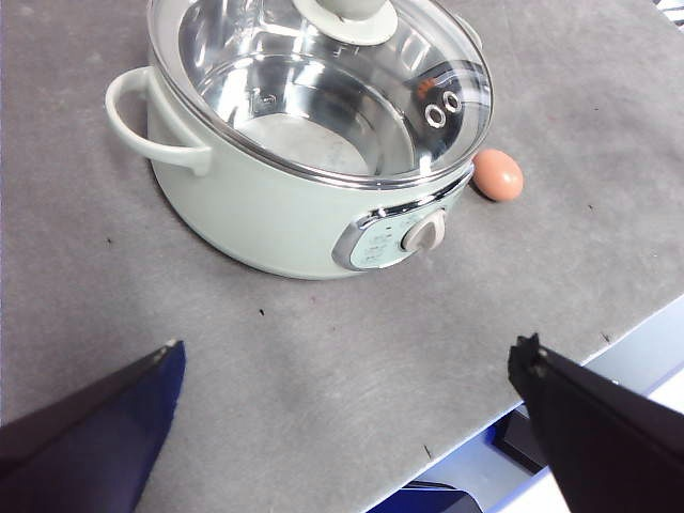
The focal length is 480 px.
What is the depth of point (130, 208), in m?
0.382
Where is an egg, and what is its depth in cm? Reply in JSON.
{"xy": [497, 176], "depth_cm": 49.1}
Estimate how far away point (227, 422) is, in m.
0.325
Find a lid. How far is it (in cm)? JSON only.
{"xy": [388, 114], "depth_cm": 45.0}
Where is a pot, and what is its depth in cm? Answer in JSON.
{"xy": [312, 141], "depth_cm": 46.1}
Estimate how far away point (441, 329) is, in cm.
40.9
